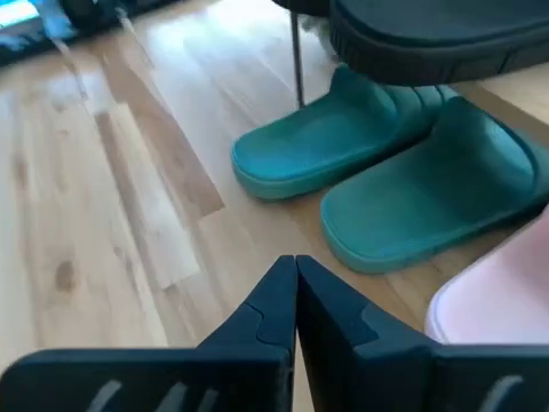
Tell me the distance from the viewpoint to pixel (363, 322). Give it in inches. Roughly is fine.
3 in, roughly.

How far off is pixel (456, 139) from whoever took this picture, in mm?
Approximately 325 mm.

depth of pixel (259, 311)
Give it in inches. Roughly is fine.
It's roughly 3 in from the lens.

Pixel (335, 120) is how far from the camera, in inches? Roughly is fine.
It's roughly 15 in from the lens.

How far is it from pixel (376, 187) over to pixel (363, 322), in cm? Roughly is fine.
They're about 26 cm apart.

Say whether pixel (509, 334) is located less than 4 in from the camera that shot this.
No

